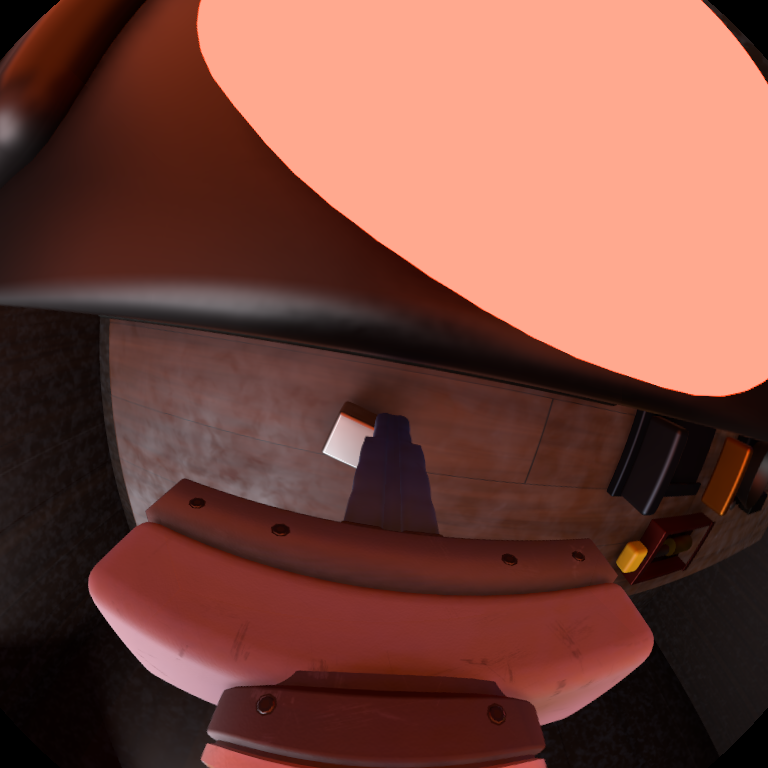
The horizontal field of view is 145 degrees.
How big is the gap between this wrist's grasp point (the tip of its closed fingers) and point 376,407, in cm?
11.0

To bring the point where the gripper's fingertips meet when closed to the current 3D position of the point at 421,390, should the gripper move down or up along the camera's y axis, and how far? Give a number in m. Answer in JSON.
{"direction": "up", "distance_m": 0.025}

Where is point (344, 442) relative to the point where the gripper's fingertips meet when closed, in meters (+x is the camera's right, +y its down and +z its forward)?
(-0.042, 0.024, 0.076)

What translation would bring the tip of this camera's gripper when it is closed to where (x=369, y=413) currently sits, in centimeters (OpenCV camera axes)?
(-1.9, -0.2, 9.9)

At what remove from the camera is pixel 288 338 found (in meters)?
0.07

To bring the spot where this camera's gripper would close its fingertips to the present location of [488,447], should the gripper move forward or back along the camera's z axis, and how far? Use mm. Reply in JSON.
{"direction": "forward", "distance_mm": 114}

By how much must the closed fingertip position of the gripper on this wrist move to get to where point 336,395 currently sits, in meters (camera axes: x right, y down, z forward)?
(-0.054, -0.020, 0.108)

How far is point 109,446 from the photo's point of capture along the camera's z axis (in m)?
1.34

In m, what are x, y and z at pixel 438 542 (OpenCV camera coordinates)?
(0.014, 0.041, 0.070)

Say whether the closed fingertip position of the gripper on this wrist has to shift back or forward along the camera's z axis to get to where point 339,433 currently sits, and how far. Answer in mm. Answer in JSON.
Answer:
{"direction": "forward", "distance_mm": 74}

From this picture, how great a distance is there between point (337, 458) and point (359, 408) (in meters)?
0.06

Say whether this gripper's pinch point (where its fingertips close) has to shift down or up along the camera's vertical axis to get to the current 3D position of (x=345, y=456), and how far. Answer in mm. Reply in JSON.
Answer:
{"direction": "down", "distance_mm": 38}

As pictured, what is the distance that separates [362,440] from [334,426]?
0.096 feet

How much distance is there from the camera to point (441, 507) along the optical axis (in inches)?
13.36

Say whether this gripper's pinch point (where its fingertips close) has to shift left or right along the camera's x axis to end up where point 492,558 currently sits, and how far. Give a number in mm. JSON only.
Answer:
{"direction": "right", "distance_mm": 23}

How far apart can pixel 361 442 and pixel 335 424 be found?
3.0 cm

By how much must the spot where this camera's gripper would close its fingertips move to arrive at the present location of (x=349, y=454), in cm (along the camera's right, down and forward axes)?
(-3.8, 3.6, 7.8)

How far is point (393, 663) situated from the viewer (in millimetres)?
35

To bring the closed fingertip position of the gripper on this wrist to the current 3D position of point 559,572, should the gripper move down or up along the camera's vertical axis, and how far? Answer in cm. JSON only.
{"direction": "down", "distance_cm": 1.7}

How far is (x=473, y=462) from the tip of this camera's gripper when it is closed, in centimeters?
16.3
